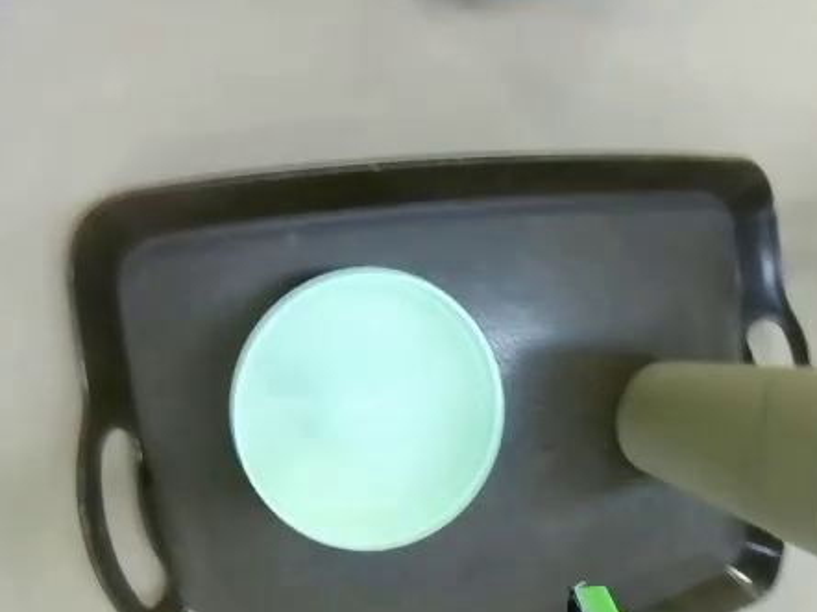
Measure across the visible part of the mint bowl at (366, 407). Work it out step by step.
Real span ~ 11.5 cm
Edge pixels: (269, 507), (465, 311)
Span in pixels = sqrt((465 - 269)**2 + (507 - 311)**2) = 277 px
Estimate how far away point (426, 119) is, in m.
0.324
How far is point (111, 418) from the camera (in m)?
0.277
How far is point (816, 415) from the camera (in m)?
0.243
